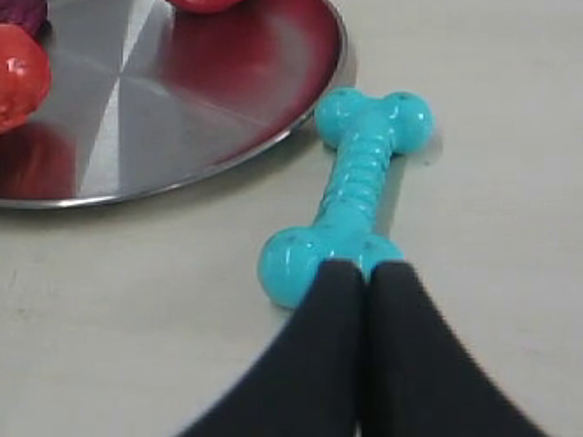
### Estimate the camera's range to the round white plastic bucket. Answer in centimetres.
Not visible.

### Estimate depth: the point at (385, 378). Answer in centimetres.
9.2 cm.

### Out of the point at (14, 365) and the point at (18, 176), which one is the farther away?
The point at (18, 176).

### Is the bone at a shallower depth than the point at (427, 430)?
No.

